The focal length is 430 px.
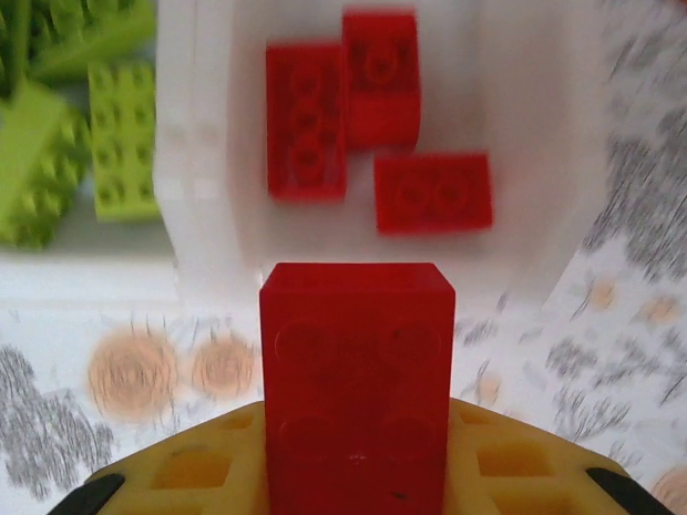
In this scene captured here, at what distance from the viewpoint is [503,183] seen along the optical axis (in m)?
0.177

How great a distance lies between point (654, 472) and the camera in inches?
7.63

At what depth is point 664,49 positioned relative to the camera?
8.14 inches

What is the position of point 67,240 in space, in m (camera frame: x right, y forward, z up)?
(-0.125, 0.195, 0.008)

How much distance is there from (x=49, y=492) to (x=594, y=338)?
0.844 ft

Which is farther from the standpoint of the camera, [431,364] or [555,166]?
[555,166]

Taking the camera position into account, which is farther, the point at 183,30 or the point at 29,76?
the point at 29,76

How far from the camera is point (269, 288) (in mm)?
67

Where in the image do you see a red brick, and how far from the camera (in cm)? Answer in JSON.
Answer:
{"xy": [356, 381], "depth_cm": 6.7}

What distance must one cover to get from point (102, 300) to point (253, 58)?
0.106m

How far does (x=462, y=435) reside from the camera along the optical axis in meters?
0.073

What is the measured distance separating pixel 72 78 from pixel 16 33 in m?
0.023

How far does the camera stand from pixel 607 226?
0.201m

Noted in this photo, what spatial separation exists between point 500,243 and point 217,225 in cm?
11.2

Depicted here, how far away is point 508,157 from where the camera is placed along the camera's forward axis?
17.3 cm

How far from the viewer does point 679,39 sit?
207mm

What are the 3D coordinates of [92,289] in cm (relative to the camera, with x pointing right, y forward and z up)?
(-9.3, 16.0, -1.2)
